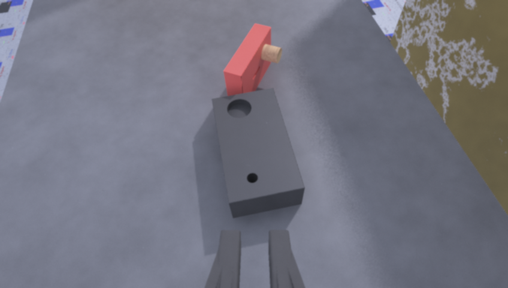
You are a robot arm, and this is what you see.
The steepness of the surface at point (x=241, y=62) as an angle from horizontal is 0 degrees.
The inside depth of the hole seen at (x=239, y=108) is 0.009 m.
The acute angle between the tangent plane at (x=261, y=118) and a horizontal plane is 0 degrees.
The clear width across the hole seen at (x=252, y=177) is 0.011 m.
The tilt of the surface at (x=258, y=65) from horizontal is 89 degrees.
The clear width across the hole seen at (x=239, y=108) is 0.028 m.
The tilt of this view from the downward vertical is 34 degrees.
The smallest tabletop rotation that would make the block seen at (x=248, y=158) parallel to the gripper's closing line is 79 degrees.
